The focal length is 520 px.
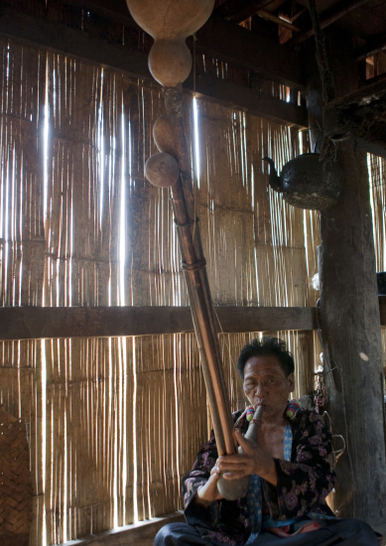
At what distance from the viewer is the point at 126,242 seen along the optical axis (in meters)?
3.01

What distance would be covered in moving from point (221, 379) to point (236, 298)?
74.7 inches

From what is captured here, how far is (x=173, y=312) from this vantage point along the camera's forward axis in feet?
9.83

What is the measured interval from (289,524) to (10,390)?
1.50 metres

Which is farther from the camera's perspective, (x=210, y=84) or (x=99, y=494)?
(x=210, y=84)

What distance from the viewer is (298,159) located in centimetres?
322

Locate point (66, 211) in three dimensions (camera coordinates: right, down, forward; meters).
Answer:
(-0.67, -0.33, 2.81)

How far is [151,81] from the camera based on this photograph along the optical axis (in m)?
3.21

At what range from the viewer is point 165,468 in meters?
3.01

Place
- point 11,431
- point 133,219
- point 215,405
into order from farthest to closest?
1. point 133,219
2. point 11,431
3. point 215,405

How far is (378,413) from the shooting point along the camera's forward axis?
342 cm

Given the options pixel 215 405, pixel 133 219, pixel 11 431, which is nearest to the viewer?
pixel 215 405

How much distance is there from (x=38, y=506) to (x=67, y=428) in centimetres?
39

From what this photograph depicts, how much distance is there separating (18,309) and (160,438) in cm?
114

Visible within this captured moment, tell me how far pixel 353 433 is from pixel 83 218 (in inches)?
85.7

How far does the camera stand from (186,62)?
4.80 ft

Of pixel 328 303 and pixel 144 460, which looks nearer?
pixel 144 460

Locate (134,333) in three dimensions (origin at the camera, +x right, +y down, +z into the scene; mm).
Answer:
(-318, 328, 2823)

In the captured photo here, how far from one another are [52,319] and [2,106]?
1.10 metres

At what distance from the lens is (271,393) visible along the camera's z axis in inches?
103

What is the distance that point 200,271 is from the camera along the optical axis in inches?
60.6

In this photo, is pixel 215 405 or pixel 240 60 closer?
pixel 215 405

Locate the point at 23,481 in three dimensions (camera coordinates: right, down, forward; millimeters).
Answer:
(-816, 1007, 2492)
